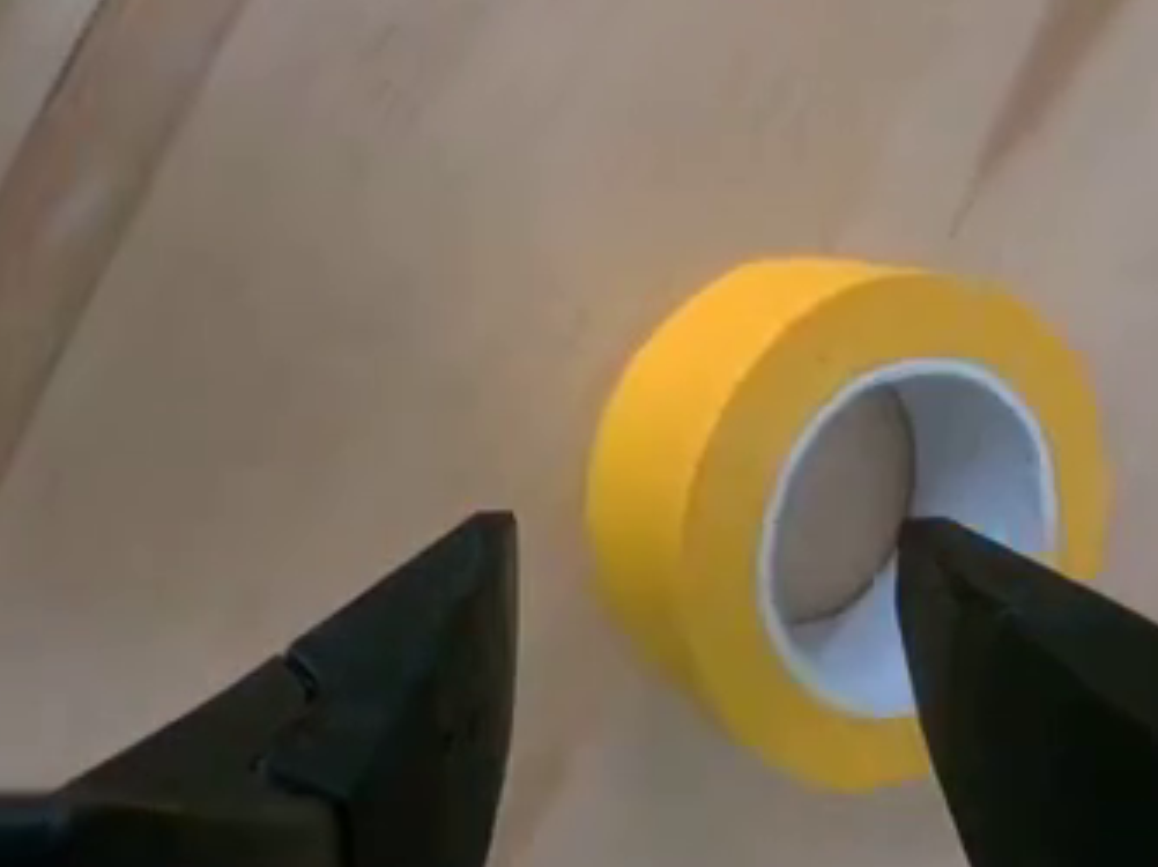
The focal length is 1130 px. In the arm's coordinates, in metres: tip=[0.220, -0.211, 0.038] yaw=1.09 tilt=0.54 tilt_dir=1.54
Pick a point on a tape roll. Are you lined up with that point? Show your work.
Tape roll: pixel (809, 334)
Going straight down, the gripper lands at: (540, 499)
Offset right in the image: about 0.022 m
Offset up in the image: about 0.021 m
Image right, in the arm's axes = (cos(yaw), sin(yaw)) = (cos(1.09), sin(1.09)) = (0.462, 0.887)
Image up, in the arm's axes = (-sin(yaw), cos(yaw)) = (-0.887, 0.462)
Move = offset right * image right + offset up * image up = 0.022 * (0.462, 0.887) + 0.021 * (-0.887, 0.462) = (-0.008, 0.029) m
Target = tip + move = (0.220, -0.211) + (-0.008, 0.029) = (0.212, -0.182) m
Length of the move = sqrt((-0.008)^2 + 0.029^2) = 0.030 m
Lined up (within 0.02 m)? 0.030 >= 0.02, so no
